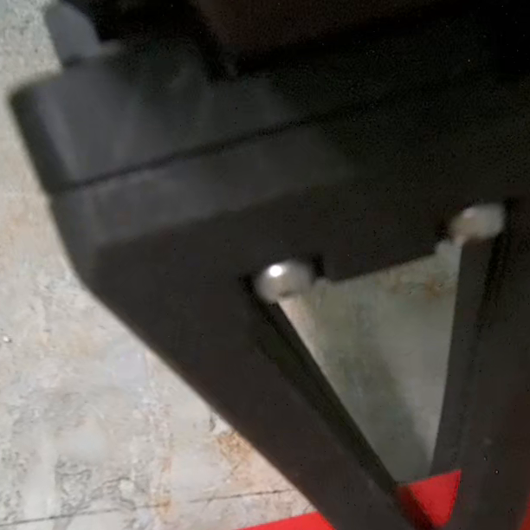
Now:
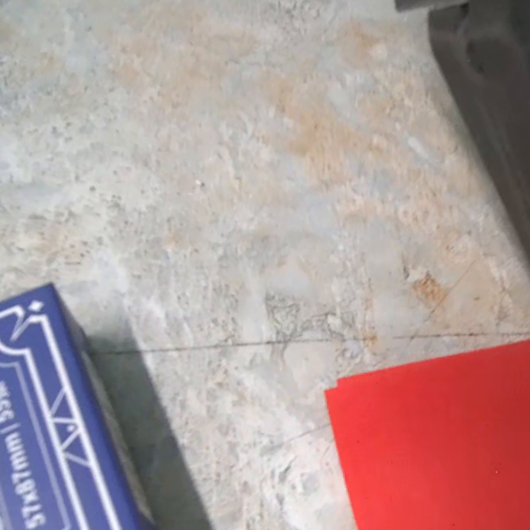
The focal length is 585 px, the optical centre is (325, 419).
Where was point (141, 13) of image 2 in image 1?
out of view
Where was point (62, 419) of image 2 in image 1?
out of view
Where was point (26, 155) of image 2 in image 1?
out of view
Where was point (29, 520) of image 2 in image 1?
out of view
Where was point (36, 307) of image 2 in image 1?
out of view
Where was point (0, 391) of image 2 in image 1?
out of view
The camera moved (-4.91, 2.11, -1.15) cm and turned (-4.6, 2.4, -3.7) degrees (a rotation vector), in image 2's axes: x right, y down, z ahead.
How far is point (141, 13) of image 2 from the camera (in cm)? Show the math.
Match in image 1: out of view, so can't triangulate
Depth ≈ 17.1 cm
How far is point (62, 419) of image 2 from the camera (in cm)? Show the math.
Match in image 1: out of view, so can't triangulate
Depth ≈ 9.9 cm
